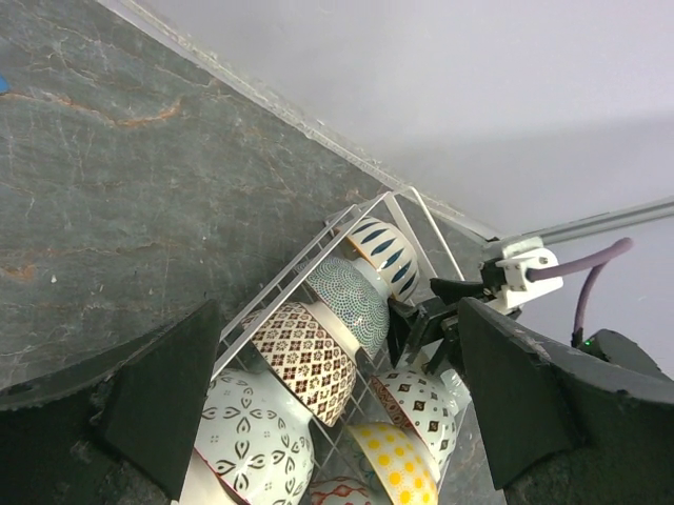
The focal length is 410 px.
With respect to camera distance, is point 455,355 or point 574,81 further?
point 574,81

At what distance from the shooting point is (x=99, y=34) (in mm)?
374

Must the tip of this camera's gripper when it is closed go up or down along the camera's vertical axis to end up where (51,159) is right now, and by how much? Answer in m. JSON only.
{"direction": "up", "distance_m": 0.093}

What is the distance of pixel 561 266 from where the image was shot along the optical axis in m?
0.275

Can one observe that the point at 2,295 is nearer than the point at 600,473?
No

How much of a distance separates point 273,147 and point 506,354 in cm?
44.9

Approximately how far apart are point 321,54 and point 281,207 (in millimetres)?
176

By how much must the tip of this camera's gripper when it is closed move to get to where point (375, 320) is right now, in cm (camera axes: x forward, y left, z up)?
(20.8, -3.0, -4.0)

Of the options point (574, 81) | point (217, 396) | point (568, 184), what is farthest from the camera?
point (568, 184)

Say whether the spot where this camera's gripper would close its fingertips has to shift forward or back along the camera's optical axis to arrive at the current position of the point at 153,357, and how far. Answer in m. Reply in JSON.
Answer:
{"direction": "back", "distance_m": 0.053}

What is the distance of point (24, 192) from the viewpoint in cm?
30.5

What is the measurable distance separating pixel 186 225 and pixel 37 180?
123 millimetres

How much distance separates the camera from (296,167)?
526 mm

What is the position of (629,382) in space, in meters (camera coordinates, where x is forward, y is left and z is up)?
(0.073, -0.051, -0.024)

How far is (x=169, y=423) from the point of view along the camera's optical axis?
104 mm

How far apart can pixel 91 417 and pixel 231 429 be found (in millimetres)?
190

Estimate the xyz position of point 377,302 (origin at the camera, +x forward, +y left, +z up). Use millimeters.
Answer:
(363, -30, -45)

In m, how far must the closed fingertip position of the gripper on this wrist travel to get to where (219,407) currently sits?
0.150

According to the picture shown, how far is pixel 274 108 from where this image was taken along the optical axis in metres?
0.511

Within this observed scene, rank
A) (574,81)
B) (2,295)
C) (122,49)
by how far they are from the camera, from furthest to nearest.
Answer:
(574,81) > (122,49) > (2,295)

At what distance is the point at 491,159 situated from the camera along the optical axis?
623 mm

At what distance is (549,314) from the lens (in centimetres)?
86.9

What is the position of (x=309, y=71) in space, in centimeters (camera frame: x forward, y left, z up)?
(45.6, 3.9, 20.1)

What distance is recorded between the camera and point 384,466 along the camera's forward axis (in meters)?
0.340

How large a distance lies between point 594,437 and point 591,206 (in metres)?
0.859

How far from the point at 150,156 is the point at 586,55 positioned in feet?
1.500

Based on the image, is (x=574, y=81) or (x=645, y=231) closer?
(x=574, y=81)
